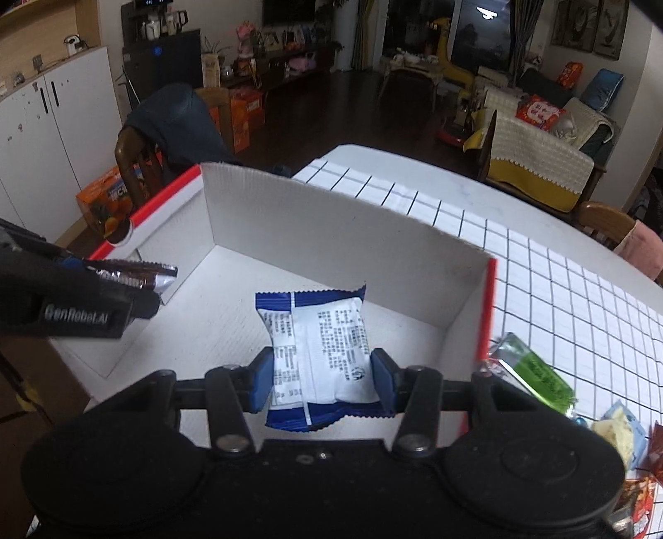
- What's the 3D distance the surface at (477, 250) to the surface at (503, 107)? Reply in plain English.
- The 3D distance between the surface at (477, 250) and the surface at (503, 107) comes to 247.9 centimetres.
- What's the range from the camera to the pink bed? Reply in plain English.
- This photo doesn't show any pink bed.
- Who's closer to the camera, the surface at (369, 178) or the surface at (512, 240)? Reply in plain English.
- Depth-wise, of the surface at (369, 178) and the surface at (512, 240), the nearer is the surface at (512, 240).
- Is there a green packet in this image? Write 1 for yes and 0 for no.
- 1
